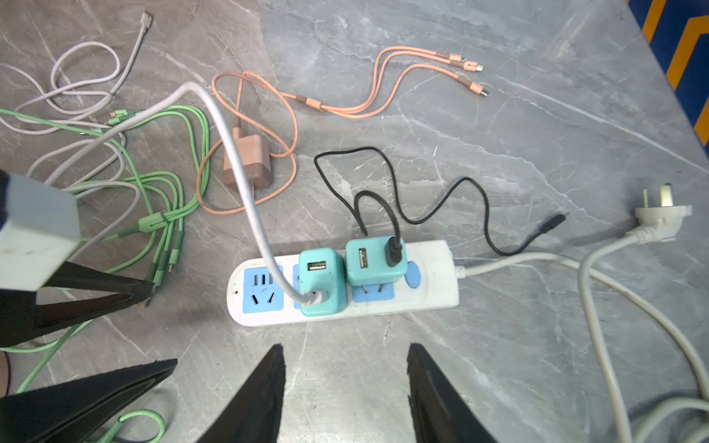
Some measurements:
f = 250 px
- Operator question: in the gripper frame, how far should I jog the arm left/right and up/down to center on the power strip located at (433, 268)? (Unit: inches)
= right: 2.7, then down: 1.5
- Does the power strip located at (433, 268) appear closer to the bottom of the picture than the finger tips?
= no
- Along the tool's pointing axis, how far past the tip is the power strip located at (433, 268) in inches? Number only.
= 4.0
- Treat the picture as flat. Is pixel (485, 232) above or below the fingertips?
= above
